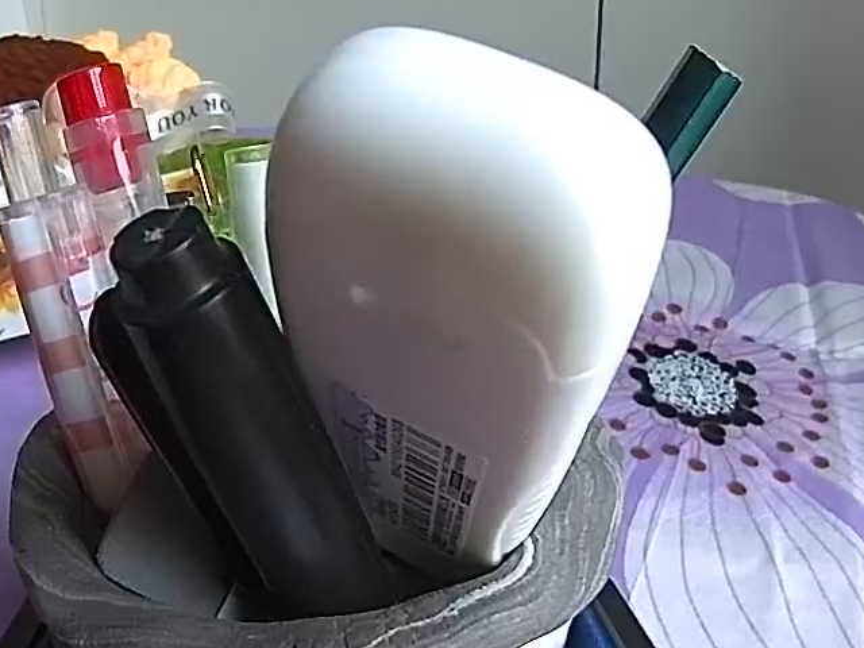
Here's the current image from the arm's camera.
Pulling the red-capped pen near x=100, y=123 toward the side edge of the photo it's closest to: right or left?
left
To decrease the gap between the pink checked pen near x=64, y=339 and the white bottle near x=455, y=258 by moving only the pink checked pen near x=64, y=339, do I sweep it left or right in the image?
right
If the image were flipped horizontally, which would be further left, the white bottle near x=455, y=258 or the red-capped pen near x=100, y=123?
the white bottle
